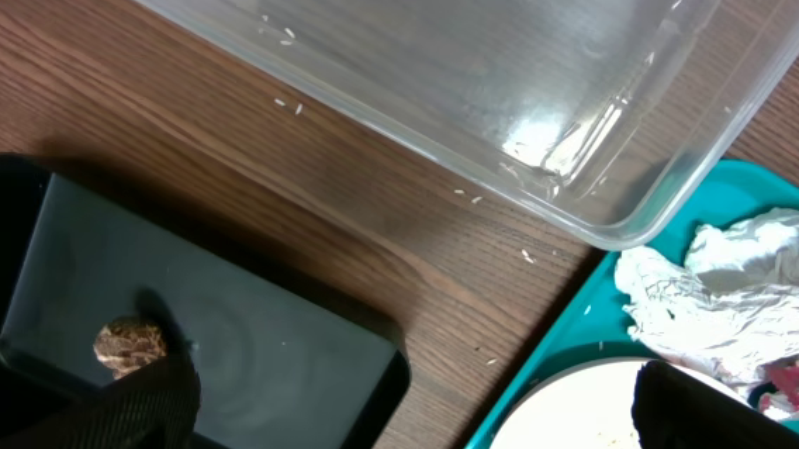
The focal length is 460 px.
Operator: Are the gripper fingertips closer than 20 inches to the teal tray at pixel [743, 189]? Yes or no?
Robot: yes
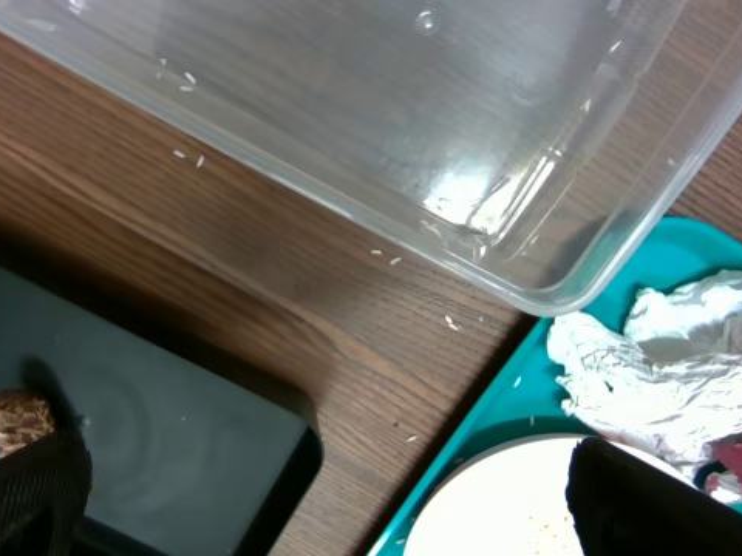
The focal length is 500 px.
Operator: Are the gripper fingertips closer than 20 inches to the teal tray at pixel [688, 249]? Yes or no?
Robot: yes
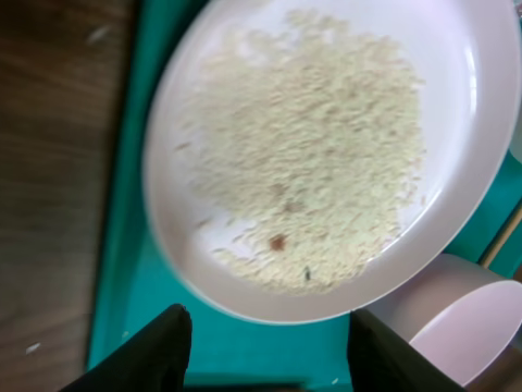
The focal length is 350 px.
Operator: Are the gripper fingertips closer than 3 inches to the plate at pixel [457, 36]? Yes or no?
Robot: no
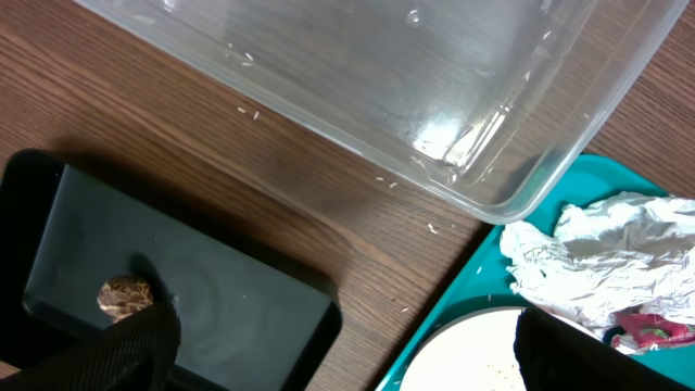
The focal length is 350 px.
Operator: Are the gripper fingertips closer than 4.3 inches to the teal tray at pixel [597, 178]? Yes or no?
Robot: no
